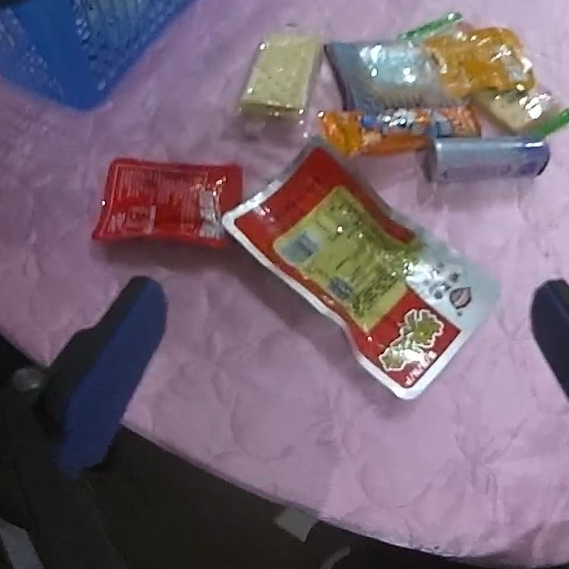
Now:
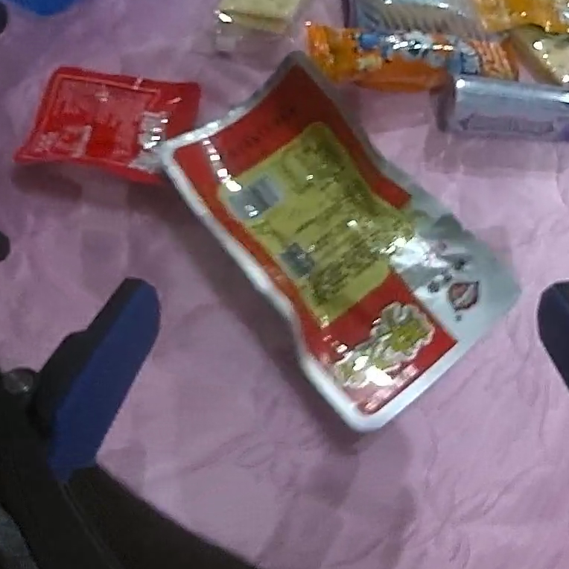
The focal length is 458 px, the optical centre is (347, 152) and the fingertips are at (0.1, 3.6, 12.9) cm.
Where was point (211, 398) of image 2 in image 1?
[291, 397]
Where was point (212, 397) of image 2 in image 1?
[291, 396]
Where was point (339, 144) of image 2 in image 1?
[356, 201]
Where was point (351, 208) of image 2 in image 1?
[372, 247]
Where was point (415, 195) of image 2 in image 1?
[416, 232]
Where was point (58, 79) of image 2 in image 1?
[116, 169]
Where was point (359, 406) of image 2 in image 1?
[400, 383]
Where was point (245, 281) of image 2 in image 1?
[306, 308]
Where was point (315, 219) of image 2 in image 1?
[347, 258]
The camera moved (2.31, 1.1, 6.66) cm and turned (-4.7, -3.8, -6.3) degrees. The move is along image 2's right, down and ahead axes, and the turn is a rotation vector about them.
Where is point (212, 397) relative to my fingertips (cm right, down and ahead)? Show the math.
Match in image 1: (291, 396)
Lens distortion: too large to triangulate
Depth ≈ 14.2 cm
Right of the camera ≈ -4.8 cm
Down from the camera ≈ 8.8 cm
From the fingertips = (right, down, depth) − fingertips = (-4.8, 8.8, 14.2) − (0.1, 3.6, 12.9) = (-4.9, 5.2, 1.3) cm
If I closed now, would that point be between the fingertips? no
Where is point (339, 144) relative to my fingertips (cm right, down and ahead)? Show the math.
Match in image 1: (356, 201)
Lens distortion: small
With the camera's turn undone = (356, 201) rotated by (4.7, 3.8, 6.3) degrees = (383, 166)
Disparity in x = 383 − 339 = 44 px
Pixels from centre = 383 − 347 = 36 px
Depth = (focal length × move right − pixels from centre × move ahead) ÷ disparity = (458 × 2.31 − 36 × 6.66) ÷ 44 = (1057.98 − 239.76) ÷ 44 = 818.22 ÷ 44 = 18.6 cm
Right of the camera = (x − centre x) × depth ÷ focal length = (339 − 347) × 18.6 ÷ 458 = -0.3 cm
Down from the camera = (y − centre y) × depth ÷ focal length = (144 − 152) × 18.6 ÷ 458 = -0.3 cm
From the fingertips = (right, down, depth) − fingertips = (-0.3, -0.3, 18.6) − (0.1, 3.6, 12.9) = (-0.4, -3.9, 5.7) cm
If I closed now, would that point be between the fingertips? no
